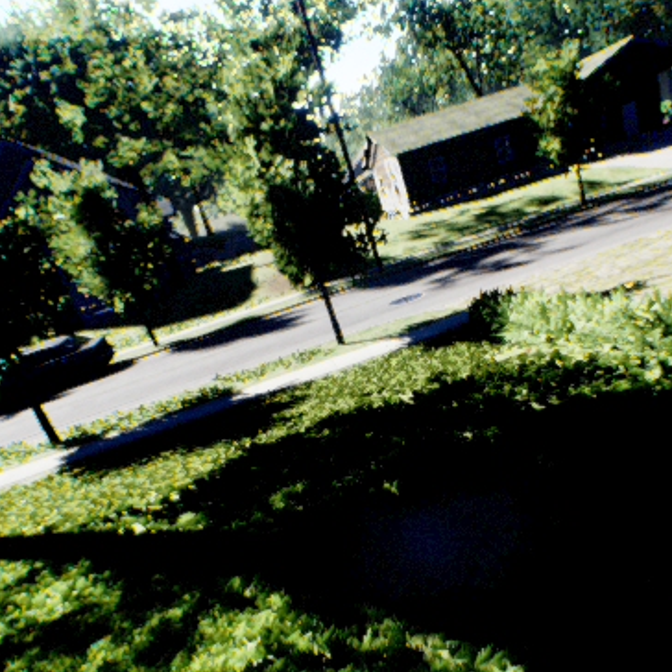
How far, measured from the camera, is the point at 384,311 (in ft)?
57.7

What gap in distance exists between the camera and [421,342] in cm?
1245

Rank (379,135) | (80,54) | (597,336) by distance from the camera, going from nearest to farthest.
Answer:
(597,336), (379,135), (80,54)

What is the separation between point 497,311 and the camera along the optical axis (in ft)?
34.7

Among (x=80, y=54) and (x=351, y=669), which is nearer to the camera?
(x=351, y=669)

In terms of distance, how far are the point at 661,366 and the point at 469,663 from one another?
3.72 m

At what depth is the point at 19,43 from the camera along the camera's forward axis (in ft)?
247

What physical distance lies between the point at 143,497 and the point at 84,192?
700 inches

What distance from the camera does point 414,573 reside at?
3241mm

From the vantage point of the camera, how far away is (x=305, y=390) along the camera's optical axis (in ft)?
38.1

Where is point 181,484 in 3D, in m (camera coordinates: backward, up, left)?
(-7.53, -1.90, 1.92)

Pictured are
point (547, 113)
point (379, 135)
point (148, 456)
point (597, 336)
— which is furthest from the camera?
point (379, 135)

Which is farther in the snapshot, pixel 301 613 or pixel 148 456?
pixel 148 456

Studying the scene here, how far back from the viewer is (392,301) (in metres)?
18.6

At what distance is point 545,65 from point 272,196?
1745 centimetres

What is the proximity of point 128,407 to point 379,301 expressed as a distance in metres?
8.16

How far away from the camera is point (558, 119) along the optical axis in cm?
2437

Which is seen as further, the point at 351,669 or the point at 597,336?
the point at 597,336

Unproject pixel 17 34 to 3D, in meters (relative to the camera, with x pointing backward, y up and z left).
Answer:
(-73.11, 31.95, 33.79)

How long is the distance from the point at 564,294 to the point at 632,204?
1623 centimetres

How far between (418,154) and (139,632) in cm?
4189

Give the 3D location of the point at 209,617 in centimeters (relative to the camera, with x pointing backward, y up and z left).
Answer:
(-356, -174, 77)

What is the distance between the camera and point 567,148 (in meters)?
25.3
